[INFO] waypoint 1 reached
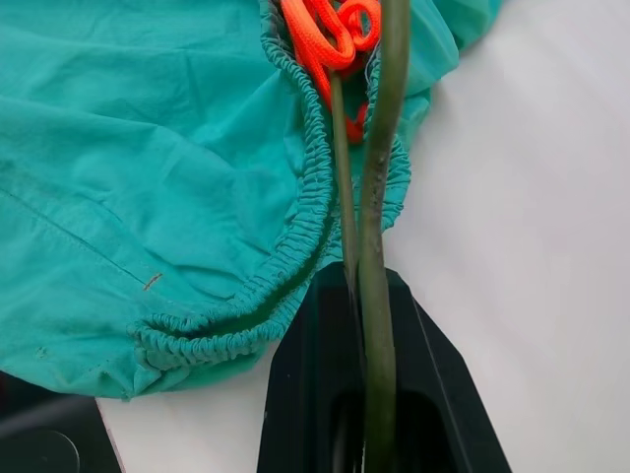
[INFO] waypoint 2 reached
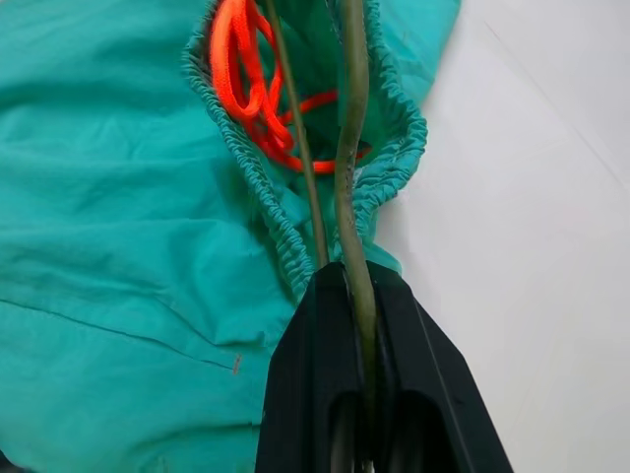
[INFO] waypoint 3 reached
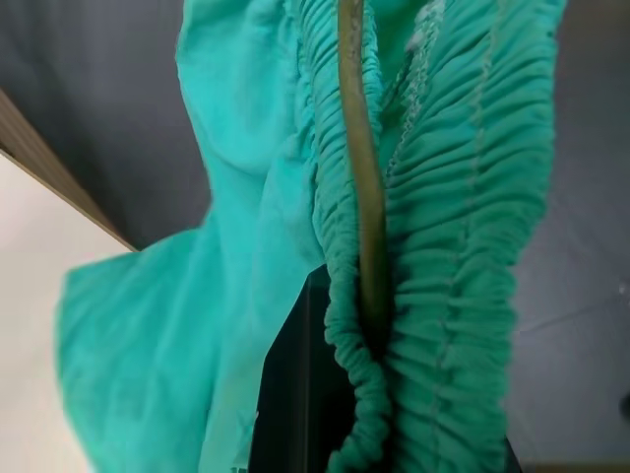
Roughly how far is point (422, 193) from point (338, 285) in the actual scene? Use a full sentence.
Going straight from point (422, 193) to point (338, 285) covers 2.1 cm.

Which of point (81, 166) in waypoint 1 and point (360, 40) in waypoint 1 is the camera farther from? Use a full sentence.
In terms of distance to the camera, between point (81, 166) in waypoint 1 and point (360, 40) in waypoint 1 the larger belongs to point (81, 166) in waypoint 1.

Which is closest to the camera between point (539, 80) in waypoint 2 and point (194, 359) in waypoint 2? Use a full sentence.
In the depth comparison of point (539, 80) in waypoint 2 and point (194, 359) in waypoint 2, the closer one is point (194, 359) in waypoint 2.

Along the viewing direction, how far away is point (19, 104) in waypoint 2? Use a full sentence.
Measured from the camera, point (19, 104) in waypoint 2 is 18.0 cm away.

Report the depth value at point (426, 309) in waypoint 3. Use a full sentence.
The range from the camera to point (426, 309) in waypoint 3 is 6.1 cm.

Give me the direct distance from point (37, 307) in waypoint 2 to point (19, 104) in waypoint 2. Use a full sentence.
The straight-line distance between point (37, 307) in waypoint 2 and point (19, 104) in waypoint 2 is 9.9 cm.

